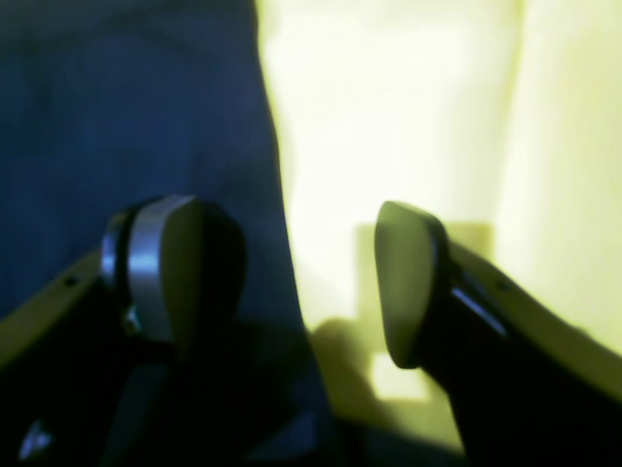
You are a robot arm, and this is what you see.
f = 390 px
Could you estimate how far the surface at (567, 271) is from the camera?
12.2 centimetres
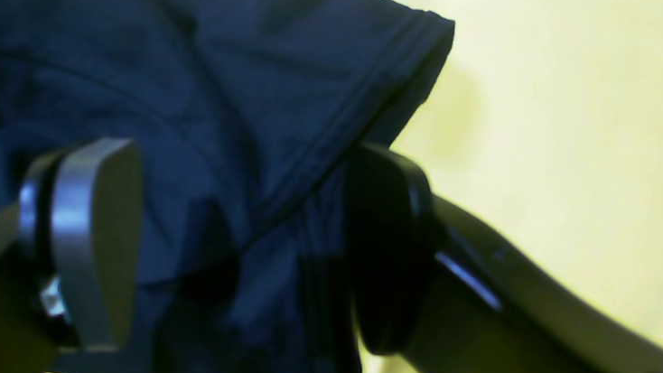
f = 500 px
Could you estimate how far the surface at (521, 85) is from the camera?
25.3 centimetres
